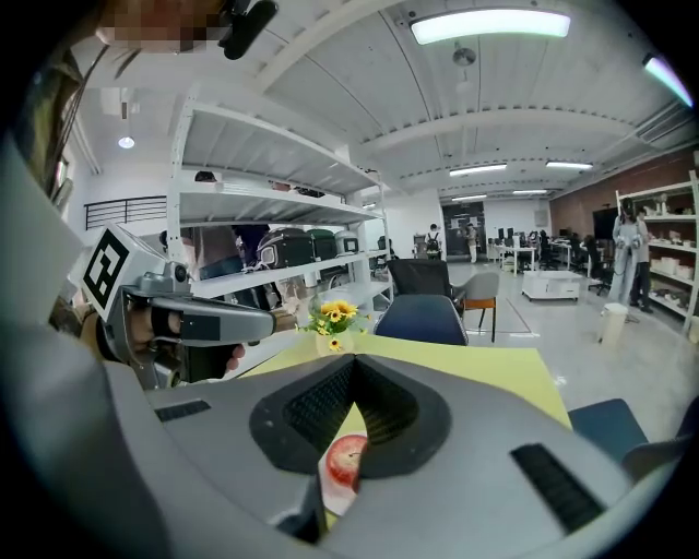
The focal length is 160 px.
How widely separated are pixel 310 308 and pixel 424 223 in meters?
5.435

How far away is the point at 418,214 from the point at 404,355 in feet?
17.974

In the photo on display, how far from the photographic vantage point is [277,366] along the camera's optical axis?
0.473 meters

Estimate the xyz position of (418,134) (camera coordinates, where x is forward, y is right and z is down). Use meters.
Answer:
(1.984, 1.002, -2.169)

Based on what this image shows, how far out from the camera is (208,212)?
2.557 ft

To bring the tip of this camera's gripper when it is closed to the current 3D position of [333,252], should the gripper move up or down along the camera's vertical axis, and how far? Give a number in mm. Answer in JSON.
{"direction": "up", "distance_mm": 245}

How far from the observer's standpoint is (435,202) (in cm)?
474.6

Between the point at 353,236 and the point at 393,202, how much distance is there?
4510 mm

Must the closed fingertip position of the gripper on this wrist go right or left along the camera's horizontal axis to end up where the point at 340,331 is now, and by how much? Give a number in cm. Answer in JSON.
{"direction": "left", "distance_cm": 3.5}

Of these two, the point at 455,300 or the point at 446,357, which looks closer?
the point at 446,357

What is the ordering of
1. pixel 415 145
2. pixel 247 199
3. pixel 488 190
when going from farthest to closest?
pixel 488 190 → pixel 415 145 → pixel 247 199

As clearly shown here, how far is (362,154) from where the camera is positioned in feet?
8.425

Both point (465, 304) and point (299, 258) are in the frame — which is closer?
point (299, 258)

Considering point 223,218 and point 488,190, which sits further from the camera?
point 488,190

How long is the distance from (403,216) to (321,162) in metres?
4.635

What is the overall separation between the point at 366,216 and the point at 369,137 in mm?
1779

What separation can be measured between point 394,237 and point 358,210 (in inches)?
172.93

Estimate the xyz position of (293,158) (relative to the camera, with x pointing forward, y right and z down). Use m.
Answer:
(1.120, -0.484, -0.938)

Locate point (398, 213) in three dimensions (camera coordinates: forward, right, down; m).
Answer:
(5.395, 1.533, -2.149)

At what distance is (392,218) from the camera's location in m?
5.527

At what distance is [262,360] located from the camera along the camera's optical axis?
662mm

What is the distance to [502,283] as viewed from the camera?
3.073 m

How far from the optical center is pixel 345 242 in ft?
5.189

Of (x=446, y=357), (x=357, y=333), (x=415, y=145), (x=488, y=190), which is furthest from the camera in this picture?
(x=488, y=190)

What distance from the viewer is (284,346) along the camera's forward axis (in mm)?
782

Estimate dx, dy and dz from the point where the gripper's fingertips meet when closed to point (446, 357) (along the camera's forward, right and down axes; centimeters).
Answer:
(31.5, 28.0, 18.9)

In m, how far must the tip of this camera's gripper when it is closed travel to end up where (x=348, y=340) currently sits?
0.444
